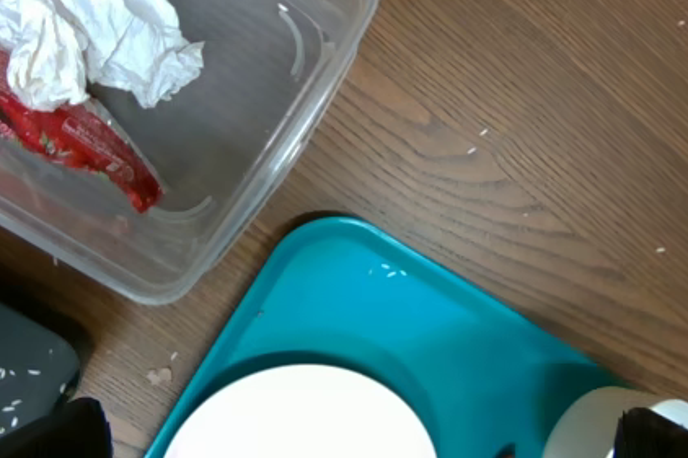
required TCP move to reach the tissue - Left by 0.15 m, up by 0.06 m, forward by 0.22 m.
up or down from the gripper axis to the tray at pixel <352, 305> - Down.
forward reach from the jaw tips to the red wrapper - 0.21 m.
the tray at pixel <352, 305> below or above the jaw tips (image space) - Above.
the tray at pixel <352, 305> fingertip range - 0.26 m.
